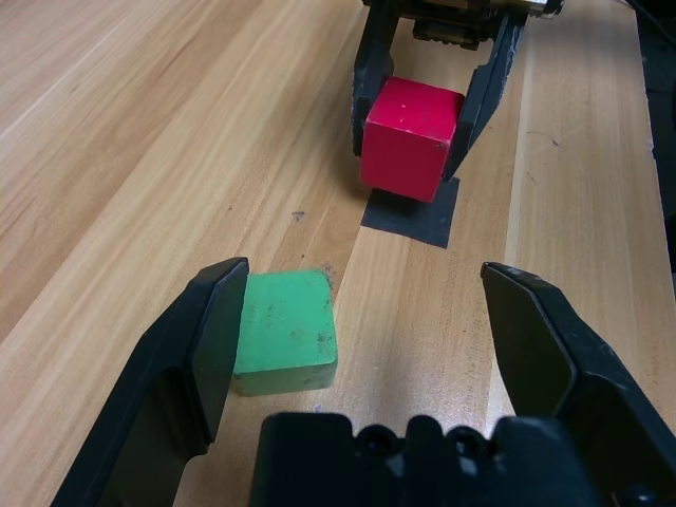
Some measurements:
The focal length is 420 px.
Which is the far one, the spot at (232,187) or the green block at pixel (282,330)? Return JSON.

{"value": "spot at (232,187)"}

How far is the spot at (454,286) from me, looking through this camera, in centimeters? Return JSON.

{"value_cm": 21.4}

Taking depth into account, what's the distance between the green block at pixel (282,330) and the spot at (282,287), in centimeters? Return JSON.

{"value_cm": 1.8}

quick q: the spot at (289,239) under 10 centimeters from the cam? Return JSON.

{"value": false}

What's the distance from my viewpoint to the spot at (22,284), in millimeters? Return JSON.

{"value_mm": 204}

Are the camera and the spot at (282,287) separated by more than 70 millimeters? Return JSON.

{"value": true}

